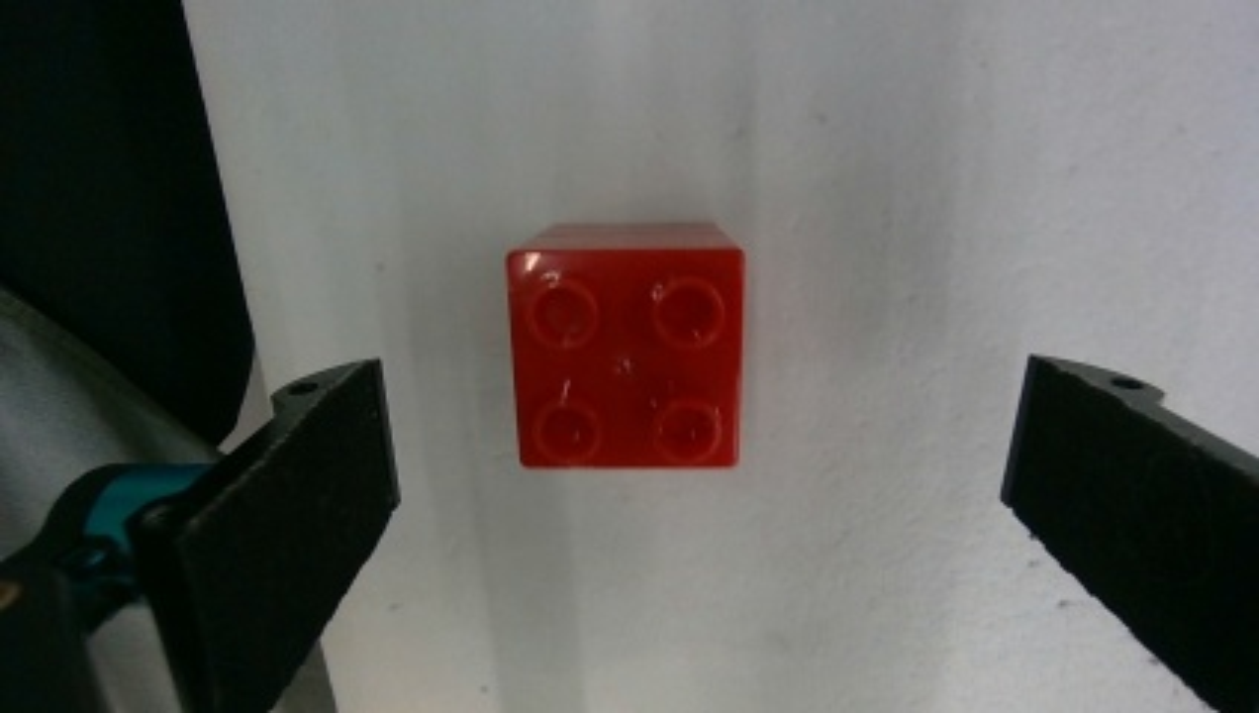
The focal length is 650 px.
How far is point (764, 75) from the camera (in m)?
0.11
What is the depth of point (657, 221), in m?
0.12
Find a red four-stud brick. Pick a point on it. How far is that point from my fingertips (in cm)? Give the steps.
Where the fingertips would meet: at (679, 393), depth ≈ 11.2 cm
Red four-stud brick: at (625, 349), depth ≈ 8.6 cm
Forward = object depth - fingertip depth = 8.6 - 11.2 = -2.6 cm
Right of the fingertips ≈ -0.9 cm
Down from the fingertips ≈ -0.7 cm
Total distance = √(forward² + right² + down²) = √((-2.6)² + (-0.9)² + (-0.7)²) = 2.8 cm
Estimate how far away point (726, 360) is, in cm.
8.6
